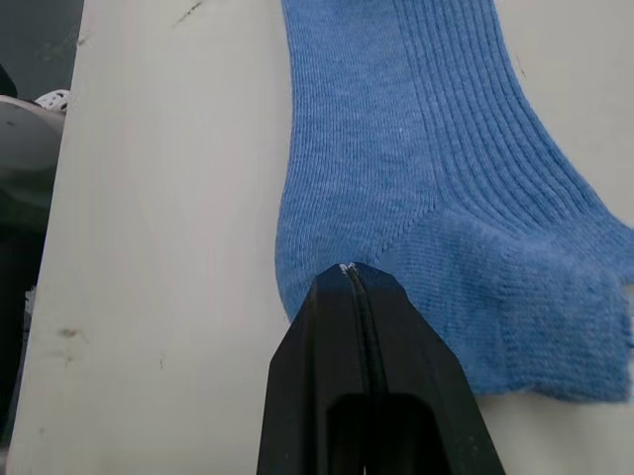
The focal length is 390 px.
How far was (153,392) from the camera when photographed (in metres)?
0.105

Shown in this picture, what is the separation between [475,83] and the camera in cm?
11.8

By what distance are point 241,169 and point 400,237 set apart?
0.058 metres

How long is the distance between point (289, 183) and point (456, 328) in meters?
0.057

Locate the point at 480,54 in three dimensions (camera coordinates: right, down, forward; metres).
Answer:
(0.052, -0.057, 0.122)

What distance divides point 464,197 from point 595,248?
0.033 meters

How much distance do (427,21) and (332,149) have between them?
0.060m

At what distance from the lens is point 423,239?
101 mm

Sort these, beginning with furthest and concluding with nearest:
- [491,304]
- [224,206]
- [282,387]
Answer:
[224,206]
[491,304]
[282,387]

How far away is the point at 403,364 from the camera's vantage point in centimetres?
6.1

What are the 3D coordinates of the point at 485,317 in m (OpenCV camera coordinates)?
(0.037, 0.018, 0.084)

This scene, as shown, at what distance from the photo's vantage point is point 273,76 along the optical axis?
143mm

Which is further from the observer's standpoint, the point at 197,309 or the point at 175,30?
the point at 175,30

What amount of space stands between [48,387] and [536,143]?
15.1cm

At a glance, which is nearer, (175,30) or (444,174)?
(444,174)

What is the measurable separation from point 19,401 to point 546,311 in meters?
0.133

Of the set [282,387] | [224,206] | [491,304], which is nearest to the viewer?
[282,387]

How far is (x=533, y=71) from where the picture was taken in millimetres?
132

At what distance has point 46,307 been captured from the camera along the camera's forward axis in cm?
11.4

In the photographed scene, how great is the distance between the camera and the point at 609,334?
7.0 centimetres

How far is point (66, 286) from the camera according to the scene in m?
0.117

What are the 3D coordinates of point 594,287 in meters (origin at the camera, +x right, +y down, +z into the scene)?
(0.055, 0.010, 0.075)
